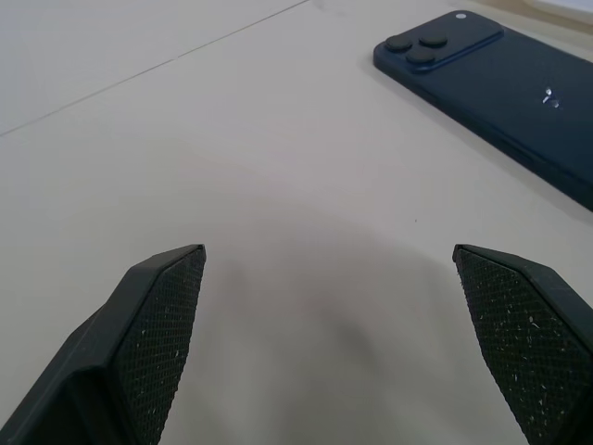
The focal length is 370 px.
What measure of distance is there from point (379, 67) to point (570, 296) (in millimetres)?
189

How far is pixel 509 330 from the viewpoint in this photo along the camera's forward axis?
7.6 cm

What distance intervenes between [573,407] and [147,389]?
0.071 metres

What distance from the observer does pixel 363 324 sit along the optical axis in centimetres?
12.0

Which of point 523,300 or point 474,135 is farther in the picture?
point 474,135

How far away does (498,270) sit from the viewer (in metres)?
0.080

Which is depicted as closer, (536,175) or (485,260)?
(485,260)

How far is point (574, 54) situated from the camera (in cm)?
20.9

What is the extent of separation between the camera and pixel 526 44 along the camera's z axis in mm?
204

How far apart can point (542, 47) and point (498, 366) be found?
0.199 m

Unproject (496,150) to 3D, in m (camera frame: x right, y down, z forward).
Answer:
(0.094, -0.035, 0.171)

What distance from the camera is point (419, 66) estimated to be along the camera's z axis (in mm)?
200

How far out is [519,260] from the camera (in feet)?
0.258

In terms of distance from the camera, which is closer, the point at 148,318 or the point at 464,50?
the point at 148,318

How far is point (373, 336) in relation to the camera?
117 millimetres

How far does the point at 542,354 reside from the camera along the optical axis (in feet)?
0.214

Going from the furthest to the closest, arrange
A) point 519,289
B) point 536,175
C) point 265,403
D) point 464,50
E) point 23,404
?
1. point 464,50
2. point 536,175
3. point 265,403
4. point 519,289
5. point 23,404

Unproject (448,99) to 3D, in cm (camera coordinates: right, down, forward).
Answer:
(7.7, -6.3, 18.4)

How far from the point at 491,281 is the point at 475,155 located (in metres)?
0.106

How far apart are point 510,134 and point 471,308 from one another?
10.7 centimetres

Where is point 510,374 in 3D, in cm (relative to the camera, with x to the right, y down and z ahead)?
(4.5, 3.1, 7.5)

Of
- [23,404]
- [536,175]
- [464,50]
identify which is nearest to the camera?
[23,404]

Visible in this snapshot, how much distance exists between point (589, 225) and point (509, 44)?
0.401ft
